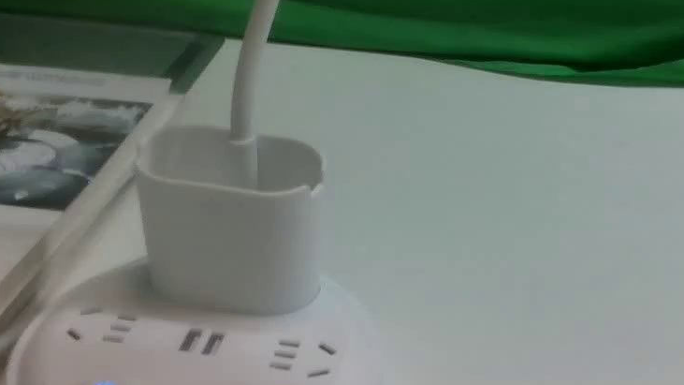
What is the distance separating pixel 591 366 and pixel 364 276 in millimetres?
111

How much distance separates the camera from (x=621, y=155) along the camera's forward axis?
0.51 metres

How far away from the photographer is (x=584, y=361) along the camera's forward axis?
356 millimetres

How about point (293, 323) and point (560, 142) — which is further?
point (560, 142)

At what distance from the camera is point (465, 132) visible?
1.721 feet

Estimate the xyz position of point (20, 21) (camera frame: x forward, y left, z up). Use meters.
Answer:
(0.557, 0.202, 0.108)

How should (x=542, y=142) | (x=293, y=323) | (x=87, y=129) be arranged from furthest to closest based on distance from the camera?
1. (x=542, y=142)
2. (x=87, y=129)
3. (x=293, y=323)

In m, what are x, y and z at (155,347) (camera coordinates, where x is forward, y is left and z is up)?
(0.315, 0.068, -0.057)

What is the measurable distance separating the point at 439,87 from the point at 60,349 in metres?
0.34

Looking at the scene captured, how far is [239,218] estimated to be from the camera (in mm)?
313

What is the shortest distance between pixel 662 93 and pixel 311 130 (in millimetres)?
262

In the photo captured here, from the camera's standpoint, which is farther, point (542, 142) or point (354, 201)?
point (542, 142)

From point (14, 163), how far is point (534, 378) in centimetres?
25.7

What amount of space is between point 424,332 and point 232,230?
10.3 cm

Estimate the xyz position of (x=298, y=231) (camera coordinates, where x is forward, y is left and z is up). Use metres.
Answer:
(0.315, 0.016, -0.015)

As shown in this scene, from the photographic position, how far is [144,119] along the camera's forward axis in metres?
0.46

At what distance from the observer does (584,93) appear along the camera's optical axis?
0.59 m

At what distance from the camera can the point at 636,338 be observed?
370 mm

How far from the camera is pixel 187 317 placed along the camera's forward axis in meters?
0.33

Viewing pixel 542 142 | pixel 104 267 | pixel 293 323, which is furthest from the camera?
pixel 542 142

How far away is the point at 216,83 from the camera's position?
52.3cm

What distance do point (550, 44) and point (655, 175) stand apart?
0.14m

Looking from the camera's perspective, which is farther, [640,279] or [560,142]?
[560,142]
